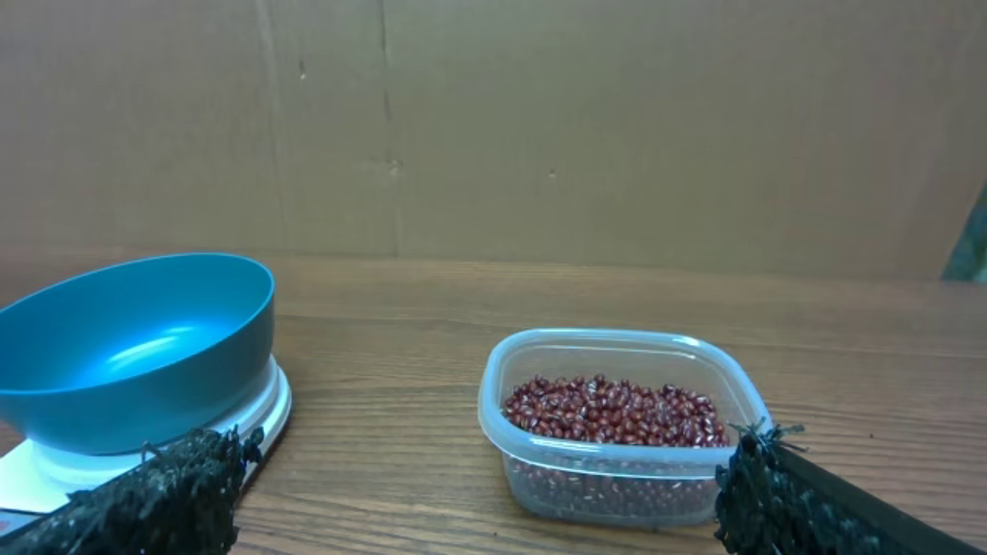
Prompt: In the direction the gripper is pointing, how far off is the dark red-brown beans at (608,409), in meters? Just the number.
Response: 0.180

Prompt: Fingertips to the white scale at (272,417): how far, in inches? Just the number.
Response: 11.6

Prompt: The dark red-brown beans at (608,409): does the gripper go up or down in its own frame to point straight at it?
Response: down

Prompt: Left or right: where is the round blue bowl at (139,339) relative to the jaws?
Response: left

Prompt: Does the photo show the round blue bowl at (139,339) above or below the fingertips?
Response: above

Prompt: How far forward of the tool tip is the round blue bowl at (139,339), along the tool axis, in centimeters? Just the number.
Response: 24.9

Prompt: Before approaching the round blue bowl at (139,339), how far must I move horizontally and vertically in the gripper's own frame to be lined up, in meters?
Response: left 0.268; down 0.131

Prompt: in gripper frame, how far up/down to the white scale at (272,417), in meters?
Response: down 0.159

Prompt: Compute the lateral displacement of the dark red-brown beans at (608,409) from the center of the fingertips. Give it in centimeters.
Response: right 7.4

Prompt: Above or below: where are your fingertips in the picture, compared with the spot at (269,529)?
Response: above

